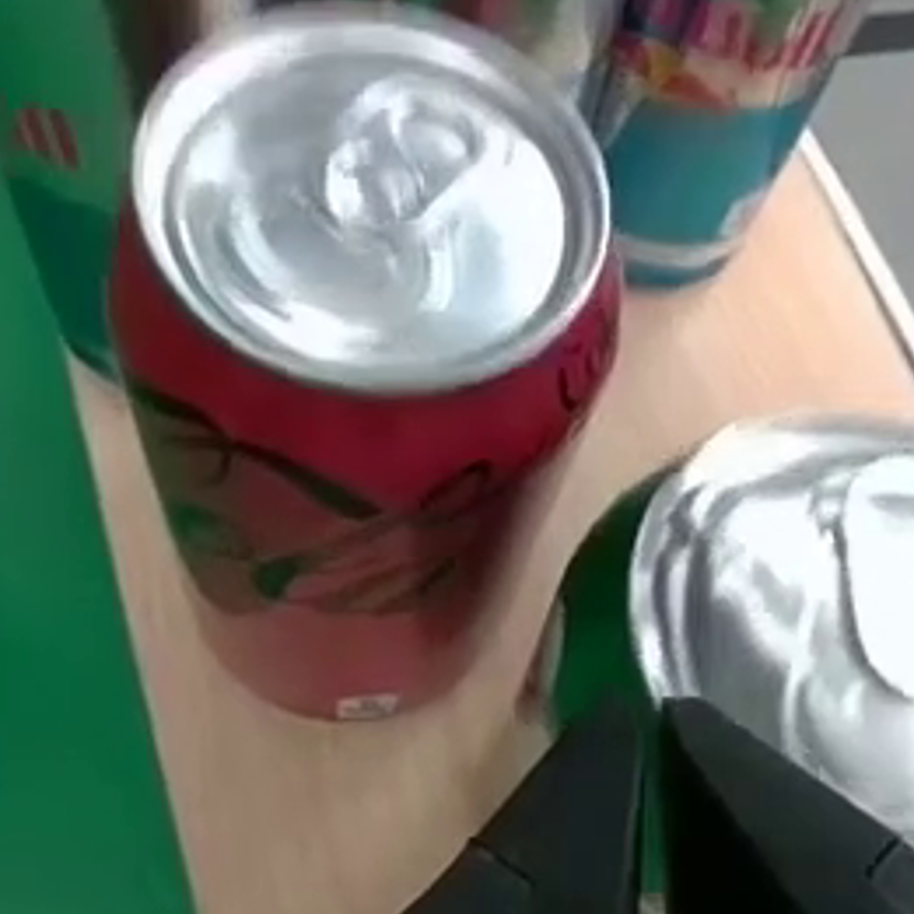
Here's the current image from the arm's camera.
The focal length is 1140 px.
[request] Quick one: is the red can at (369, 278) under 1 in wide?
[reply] No.
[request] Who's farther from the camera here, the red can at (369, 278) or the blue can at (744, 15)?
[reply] blue can
